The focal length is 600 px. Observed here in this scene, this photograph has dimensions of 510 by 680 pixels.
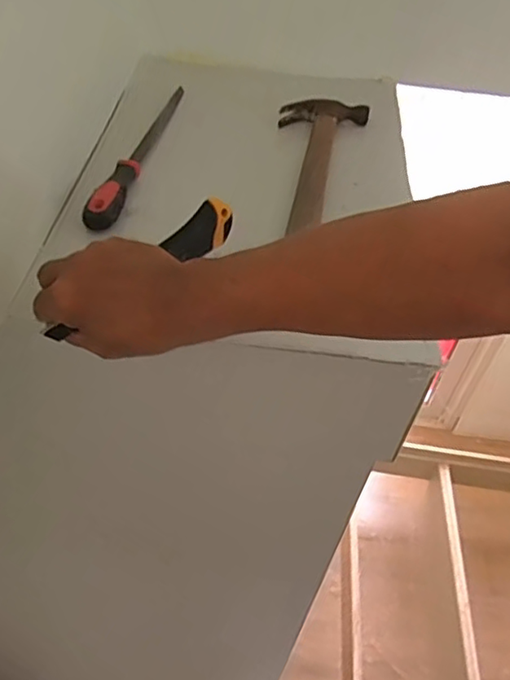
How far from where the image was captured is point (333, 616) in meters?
2.317

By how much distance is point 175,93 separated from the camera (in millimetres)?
735

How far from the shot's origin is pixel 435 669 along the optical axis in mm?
2258

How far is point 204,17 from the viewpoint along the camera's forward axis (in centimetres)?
84.4

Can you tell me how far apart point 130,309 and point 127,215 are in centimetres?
20.7

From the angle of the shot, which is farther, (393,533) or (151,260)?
(393,533)

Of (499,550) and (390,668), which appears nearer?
(390,668)

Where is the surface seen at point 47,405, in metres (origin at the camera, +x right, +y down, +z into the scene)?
(-0.386, 0.121, 1.109)

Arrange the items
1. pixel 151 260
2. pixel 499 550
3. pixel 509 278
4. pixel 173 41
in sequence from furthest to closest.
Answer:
pixel 499 550 > pixel 173 41 > pixel 151 260 > pixel 509 278

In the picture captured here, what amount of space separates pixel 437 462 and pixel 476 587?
1.763 feet

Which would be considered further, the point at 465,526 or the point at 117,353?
the point at 465,526

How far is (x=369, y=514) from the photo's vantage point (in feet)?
8.592

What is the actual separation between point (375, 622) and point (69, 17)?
7.297ft

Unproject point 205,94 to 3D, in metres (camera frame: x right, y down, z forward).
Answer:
(-0.058, -0.287, 0.705)

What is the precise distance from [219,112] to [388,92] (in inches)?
10.00

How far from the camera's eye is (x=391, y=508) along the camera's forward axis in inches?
103.82

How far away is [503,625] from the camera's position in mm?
2365

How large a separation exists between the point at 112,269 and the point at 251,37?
59.0 centimetres

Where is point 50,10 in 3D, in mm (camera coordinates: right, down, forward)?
(-301, -487, 885)

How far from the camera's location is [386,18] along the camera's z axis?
757mm

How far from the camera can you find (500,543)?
256.7 cm

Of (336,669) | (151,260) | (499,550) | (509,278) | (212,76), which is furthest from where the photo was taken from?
(499,550)

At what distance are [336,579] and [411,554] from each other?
0.373 metres
